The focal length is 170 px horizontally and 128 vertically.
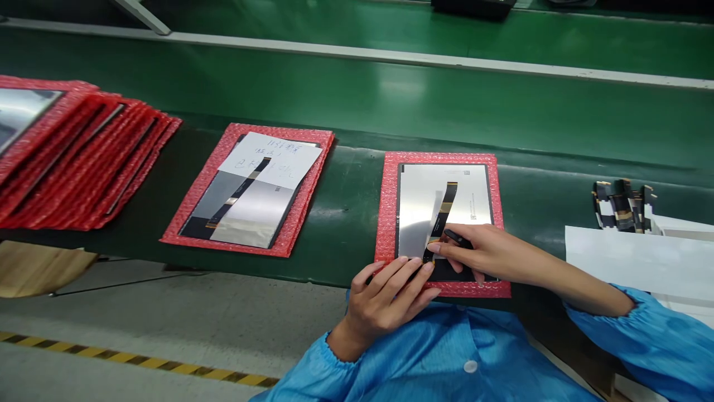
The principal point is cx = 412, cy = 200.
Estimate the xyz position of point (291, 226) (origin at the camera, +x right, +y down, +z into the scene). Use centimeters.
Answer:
(-18.6, 5.4, 26.8)

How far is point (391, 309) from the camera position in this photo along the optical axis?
204 mm

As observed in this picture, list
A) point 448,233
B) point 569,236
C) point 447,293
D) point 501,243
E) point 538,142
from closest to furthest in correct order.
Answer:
point 501,243
point 448,233
point 447,293
point 569,236
point 538,142

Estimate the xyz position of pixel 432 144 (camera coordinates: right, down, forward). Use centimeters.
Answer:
(3.7, -13.7, 32.7)

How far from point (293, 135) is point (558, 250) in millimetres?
512

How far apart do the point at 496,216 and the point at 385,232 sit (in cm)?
17.6

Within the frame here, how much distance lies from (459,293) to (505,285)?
6.9 cm

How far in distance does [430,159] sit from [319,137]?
0.207 meters

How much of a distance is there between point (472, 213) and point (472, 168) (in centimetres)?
10.0

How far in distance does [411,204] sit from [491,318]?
336mm

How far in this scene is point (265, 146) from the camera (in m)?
0.307

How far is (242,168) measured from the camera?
297 mm

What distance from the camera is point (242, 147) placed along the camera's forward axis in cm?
30.8

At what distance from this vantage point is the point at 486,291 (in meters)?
0.244

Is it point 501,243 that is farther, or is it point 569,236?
point 569,236

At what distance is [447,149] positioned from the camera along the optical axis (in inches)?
12.67

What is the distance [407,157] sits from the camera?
0.299 m

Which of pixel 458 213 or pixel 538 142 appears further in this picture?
pixel 538 142

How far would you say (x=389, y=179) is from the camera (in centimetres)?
28.8

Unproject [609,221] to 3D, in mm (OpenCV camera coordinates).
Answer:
(316, 46, 279)

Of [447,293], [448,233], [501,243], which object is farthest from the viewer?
[447,293]

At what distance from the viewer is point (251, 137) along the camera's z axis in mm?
313
